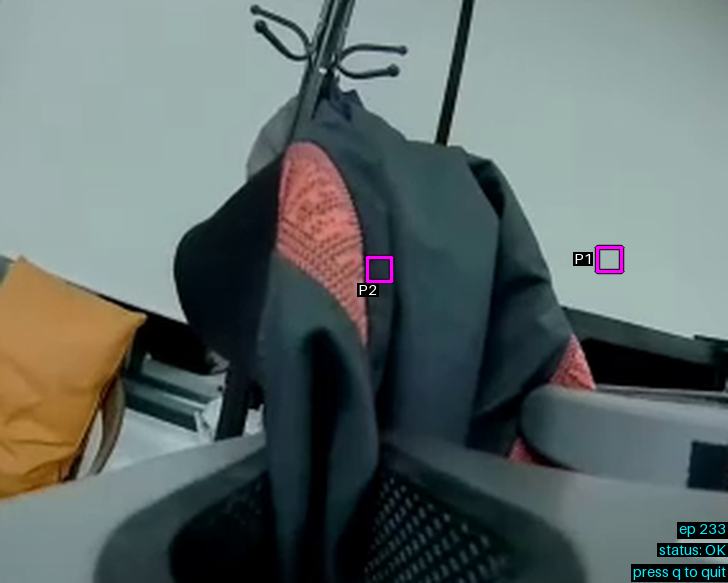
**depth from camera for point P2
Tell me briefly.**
Roughly 0.114 m from the viewpoint.

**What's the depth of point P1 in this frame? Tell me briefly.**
It's 1.067 m away.

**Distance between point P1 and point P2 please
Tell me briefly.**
Best guess: 1.203 m.

